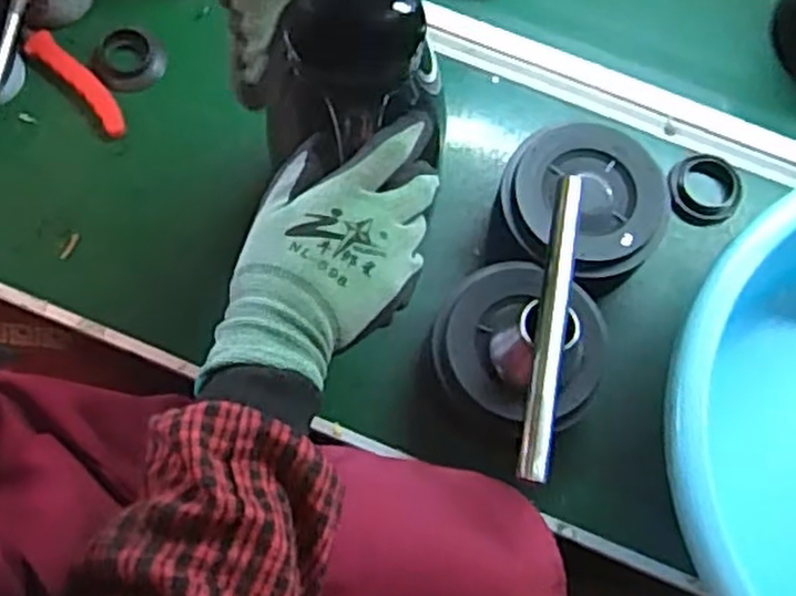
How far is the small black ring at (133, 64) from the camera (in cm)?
67.8
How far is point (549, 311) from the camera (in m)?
0.494
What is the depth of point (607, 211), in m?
0.584
